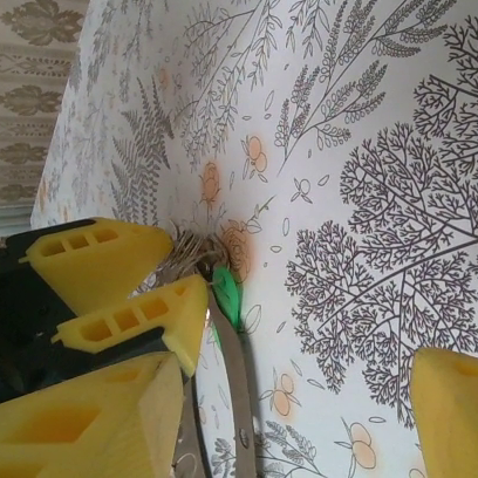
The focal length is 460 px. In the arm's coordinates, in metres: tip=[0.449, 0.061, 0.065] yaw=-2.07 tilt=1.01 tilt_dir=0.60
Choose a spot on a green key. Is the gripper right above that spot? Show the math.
Green key: at (225, 295)
Going straight down, the gripper lands at: (448, 322)
Error right in the image ~ -0.119 m
Error up in the image ~ -0.015 m (measured parallel to the ground, though from here the point appears above the landing spot)
Image right, in the arm's axes = (cos(yaw), sin(yaw)) = (cos(-2.07), sin(-2.07)) = (-0.479, -0.878)
Image up, in the arm's axes = (-sin(yaw), cos(yaw)) = (0.878, -0.479)
Move = error right * image right + error up * image up = -0.119 * (-0.479, -0.878) + (-0.015) * (0.878, -0.479) = (0.044, 0.112) m
New position = tip + move = (0.449, 0.061) + (0.044, 0.112) = (0.493, 0.173) m
Distance to move = sqrt(0.044**2 + 0.112**2) = 0.120 m
Lined up (within 0.02 m)? 0.120 >= 0.02, so no
